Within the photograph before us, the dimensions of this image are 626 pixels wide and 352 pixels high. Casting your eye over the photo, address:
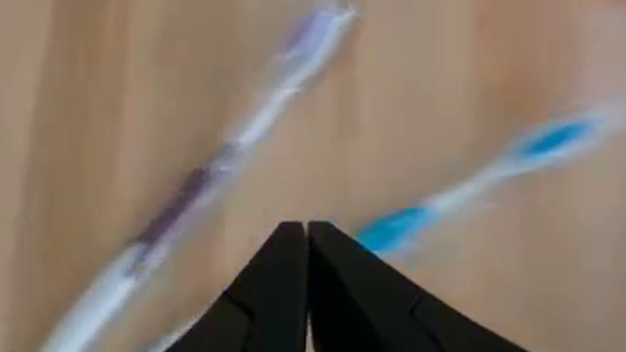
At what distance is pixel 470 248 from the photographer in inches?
8.31

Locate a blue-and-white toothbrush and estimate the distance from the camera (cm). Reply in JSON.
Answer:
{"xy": [477, 185], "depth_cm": 21.6}

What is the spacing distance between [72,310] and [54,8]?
0.12 meters

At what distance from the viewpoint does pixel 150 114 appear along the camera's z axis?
0.707 ft

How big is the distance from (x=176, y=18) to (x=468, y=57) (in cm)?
11.4

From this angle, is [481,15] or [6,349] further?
[481,15]

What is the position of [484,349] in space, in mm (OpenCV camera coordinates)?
(18, 18, 63)

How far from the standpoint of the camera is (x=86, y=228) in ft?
0.68

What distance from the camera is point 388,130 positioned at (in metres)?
0.22

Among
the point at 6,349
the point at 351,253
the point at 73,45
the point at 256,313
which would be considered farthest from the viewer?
the point at 73,45

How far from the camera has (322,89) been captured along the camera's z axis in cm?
22.0

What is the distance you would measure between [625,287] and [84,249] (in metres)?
0.19

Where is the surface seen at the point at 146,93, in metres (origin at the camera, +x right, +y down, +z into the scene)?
(-0.064, -0.032, 0.217)

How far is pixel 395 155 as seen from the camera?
21.7 cm

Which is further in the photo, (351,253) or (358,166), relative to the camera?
(358,166)

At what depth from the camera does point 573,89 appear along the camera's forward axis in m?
0.22

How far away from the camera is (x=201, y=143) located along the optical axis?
0.21m

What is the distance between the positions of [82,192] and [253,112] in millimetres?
70
